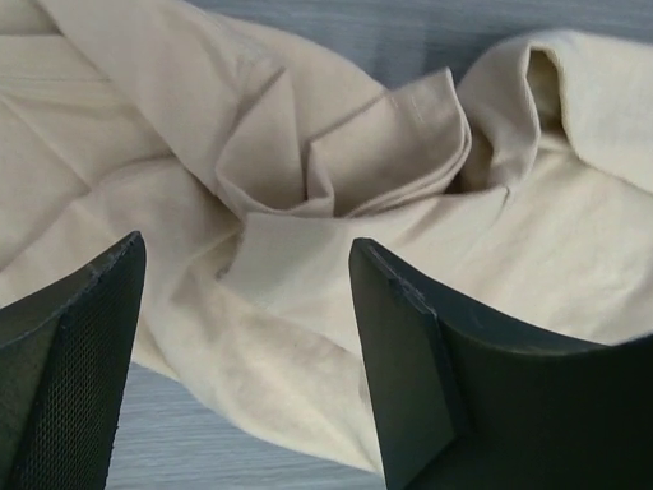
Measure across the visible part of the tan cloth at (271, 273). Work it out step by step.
Real span ≈ 17.5 cm
Endpoints: (248, 432), (306, 42)
Span in the image = √((306 − 248)² + (432 − 42)²) = 394 px
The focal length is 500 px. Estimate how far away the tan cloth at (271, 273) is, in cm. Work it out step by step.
Depth = focal length × real span ÷ span in the image = 500 × 17.5 ÷ 394 = 22.2 cm
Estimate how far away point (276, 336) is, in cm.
22.5
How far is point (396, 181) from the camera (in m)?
0.223
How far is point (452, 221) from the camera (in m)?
0.213
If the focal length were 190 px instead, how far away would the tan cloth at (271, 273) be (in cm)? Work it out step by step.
Depth = focal length × real span ÷ span in the image = 190 × 17.5 ÷ 394 = 8.4 cm
